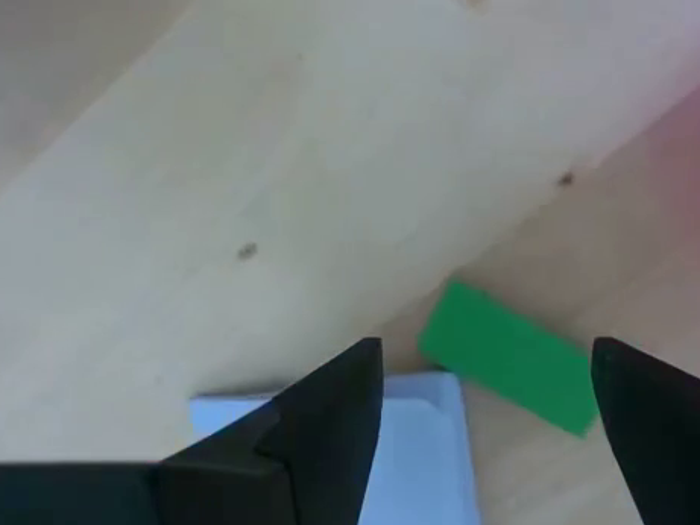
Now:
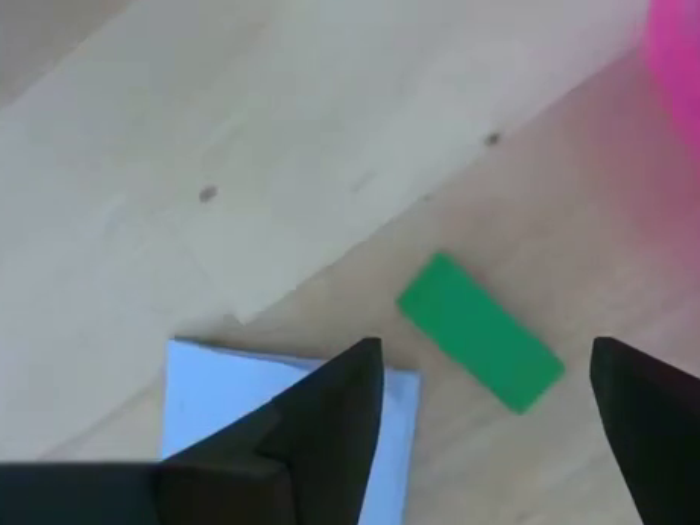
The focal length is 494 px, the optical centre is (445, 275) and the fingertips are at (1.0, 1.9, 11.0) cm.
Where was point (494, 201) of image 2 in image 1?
[567, 248]
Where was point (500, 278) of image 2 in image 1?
[572, 326]
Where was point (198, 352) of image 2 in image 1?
[224, 406]
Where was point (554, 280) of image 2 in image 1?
[638, 330]
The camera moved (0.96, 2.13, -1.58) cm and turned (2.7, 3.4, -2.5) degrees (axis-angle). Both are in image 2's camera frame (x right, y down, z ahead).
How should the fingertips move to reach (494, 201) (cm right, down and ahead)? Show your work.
In image 1: (567, 248)
Lens distortion: small
With the camera's turn undone = (567, 248) rotated by (-2.7, -3.4, 2.5) degrees = (537, 276)
Shift in y = 276 - 201 = 75 px
Pixels from centre = 276 - 275 = 1 px
Depth = (focal length * move down - pixels from centre * move ahead) / shift = (494 * 2.13 - 1 * (-1.58)) / 75 = (1052.22 - (-1.58)) / 75 = 1053.8 / 75 = 14.1 cm
Right of the camera = (x - centre x) * depth / focal length = (494 - 445) * 14.1 / 494 = 1.4 cm
Down from the camera = (y - centre y) * depth / focal length = (201 - 275) * 14.1 / 494 = -2.1 cm
From the fingertips = (right, down, depth) - fingertips = (1.4, -2.1, 14.1) - (1.0, 1.9, 11.0) = (0.4, -4.0, 3.1) cm
If I closed now, would that point be between the fingertips? no
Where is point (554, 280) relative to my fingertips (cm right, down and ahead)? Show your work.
In image 1: (638, 330)
Lens distortion: small
With the camera's turn undone = (638, 330) rotated by (-2.7, -3.4, 2.5) degrees = (603, 360)
Shift in y = 360 - 280 = 80 px
Pixels from centre = 360 - 275 = 85 px
Depth = (focal length * move down - pixels from centre * move ahead) / shift = (494 * 2.13 - 85 * (-1.58)) / 80 = (1052.22 - (-134.3)) / 80 = 1186.52 / 80 = 14.8 cm
Right of the camera = (x - centre x) * depth / focal length = (554 - 445) * 14.8 / 494 = 3.3 cm
Down from the camera = (y - centre y) * depth / focal length = (280 - 275) * 14.8 / 494 = 0.1 cm
From the fingertips = (right, down, depth) - fingertips = (3.3, 0.1, 14.8) - (1.0, 1.9, 11.0) = (2.3, -1.8, 3.8) cm
If I closed now, would that point be between the fingertips? no
